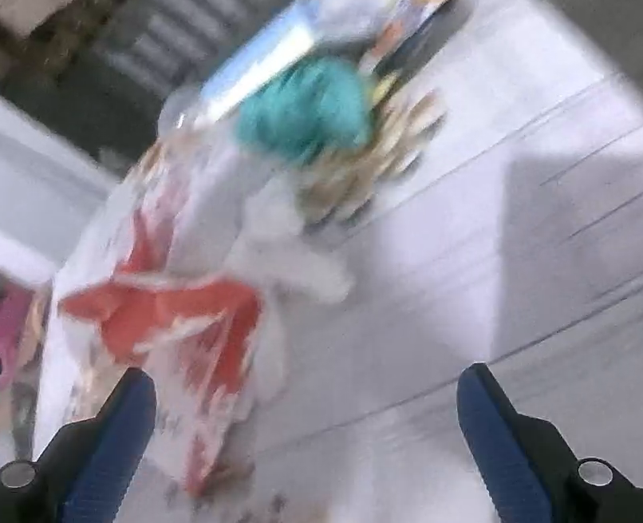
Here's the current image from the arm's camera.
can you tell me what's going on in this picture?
a blurry view of an open two-fingered gripper over a pale, plank-like surface, with a red-marked plastic bag, a teal bundle and some other clutter on the left and toward the top.
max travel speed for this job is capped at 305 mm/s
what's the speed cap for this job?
305 mm/s
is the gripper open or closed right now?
open
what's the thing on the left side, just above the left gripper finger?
a clear plastic bag with red markings
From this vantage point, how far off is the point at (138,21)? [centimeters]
about 214.2 centimetres
